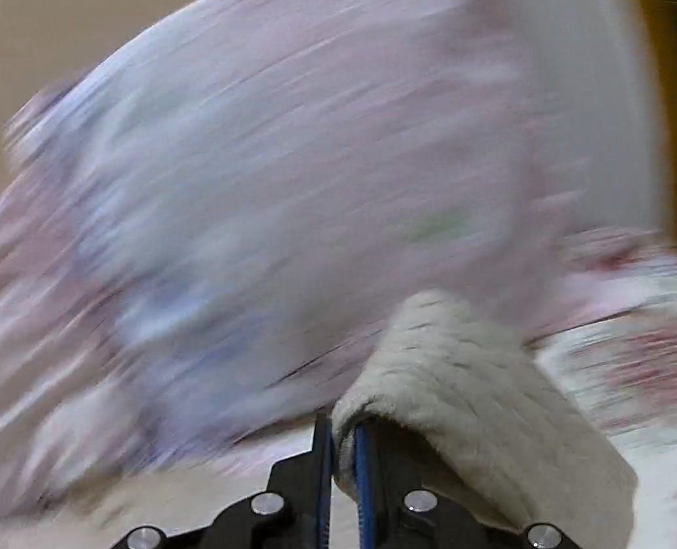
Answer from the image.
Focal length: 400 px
**What is the distance between the camera and the spot at pixel (410, 104)? Use cm. Spell it out.**
twenty-five centimetres

**Where along the depth axis is the spot at pixel (372, 255), counting from the camera? Use cm. Spell it out.**
twenty-seven centimetres

**Which of the spot at pixel (155, 465) and the spot at pixel (654, 461) is at the greater distance from the camera?**
the spot at pixel (155, 465)

**is the spot at pixel (66, 451) more distant from the lens than the spot at pixel (474, 467)**
yes

**Give me the depth of the spot at pixel (315, 375). Use cm. Spell it out.**
thirty-one centimetres

